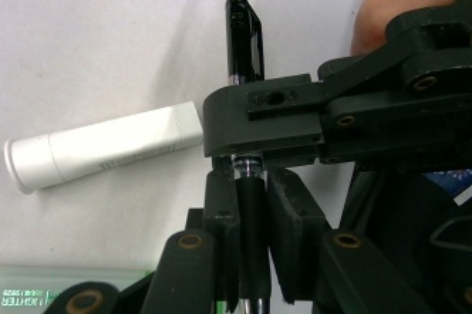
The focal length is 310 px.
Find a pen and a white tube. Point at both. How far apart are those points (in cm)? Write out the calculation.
Pen: at (243, 30), depth ≈ 10.5 cm
White tube: at (54, 158), depth ≈ 13.8 cm
Offset in the image plane ≈ 9.3 cm
Depth offset = 13.8 - 10.5 = 3.3 cm
Total distance = √(offset in the image plane² + depth offset²) = √(9.3² + 3.3²) = 9.9 cm
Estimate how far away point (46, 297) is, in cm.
13.6
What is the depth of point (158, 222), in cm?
16.4
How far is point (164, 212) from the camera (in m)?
0.165
